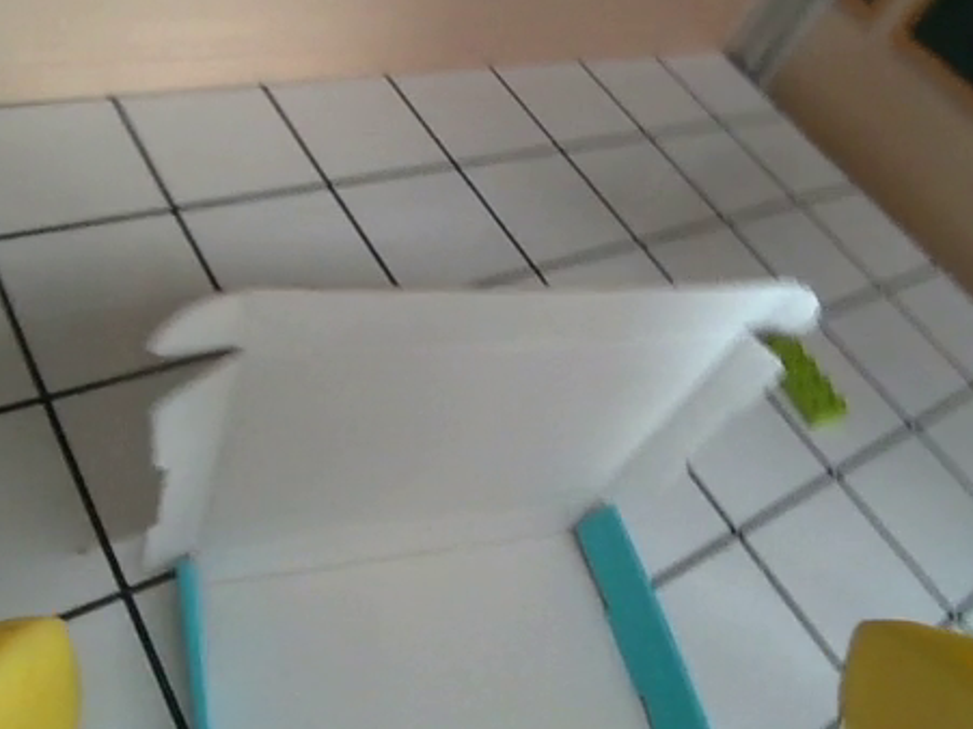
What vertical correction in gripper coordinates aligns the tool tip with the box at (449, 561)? down by 0.195 metres
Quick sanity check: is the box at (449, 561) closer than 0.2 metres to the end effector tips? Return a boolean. false
